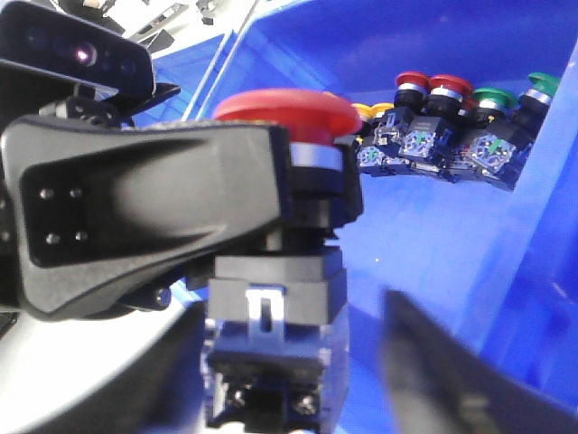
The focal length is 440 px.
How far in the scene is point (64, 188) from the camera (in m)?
0.11

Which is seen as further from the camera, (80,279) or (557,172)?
(557,172)

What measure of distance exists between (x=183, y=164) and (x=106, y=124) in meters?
0.09

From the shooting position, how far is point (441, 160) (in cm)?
39.6

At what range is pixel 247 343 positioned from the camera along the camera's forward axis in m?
0.10

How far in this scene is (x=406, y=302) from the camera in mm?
104

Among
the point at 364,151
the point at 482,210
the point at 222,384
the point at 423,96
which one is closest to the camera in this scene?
the point at 222,384

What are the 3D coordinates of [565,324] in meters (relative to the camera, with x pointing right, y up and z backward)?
(0.134, -0.056, -0.214)

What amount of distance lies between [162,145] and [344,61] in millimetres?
456

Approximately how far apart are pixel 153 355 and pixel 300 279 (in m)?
0.03

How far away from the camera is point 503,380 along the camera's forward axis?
0.07 metres

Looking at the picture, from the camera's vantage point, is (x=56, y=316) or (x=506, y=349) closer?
(x=56, y=316)

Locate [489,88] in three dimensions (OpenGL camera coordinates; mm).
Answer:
(176, 103, -390)

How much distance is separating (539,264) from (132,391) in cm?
17.3

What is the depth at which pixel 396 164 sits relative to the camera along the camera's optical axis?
447 millimetres

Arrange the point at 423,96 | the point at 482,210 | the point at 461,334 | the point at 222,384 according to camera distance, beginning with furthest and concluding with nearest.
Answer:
the point at 423,96 → the point at 482,210 → the point at 461,334 → the point at 222,384

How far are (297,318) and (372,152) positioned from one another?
402mm

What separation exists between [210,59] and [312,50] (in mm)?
206

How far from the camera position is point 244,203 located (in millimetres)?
93

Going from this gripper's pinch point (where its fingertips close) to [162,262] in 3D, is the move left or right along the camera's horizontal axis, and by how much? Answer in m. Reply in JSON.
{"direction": "left", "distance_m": 0.032}

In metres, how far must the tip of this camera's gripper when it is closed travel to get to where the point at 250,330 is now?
0.02

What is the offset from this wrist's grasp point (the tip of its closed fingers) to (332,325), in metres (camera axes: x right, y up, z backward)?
(0.007, 0.006, 0.020)

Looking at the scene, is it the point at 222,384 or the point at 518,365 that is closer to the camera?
the point at 222,384

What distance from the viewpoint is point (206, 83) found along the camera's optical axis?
23.16 inches

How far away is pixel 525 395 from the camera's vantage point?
0.07 meters

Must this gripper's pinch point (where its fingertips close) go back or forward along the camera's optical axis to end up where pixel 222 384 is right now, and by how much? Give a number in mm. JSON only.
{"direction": "back", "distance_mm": 18}

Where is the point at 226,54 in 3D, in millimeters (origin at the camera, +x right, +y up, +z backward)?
(-81, 203, -596)
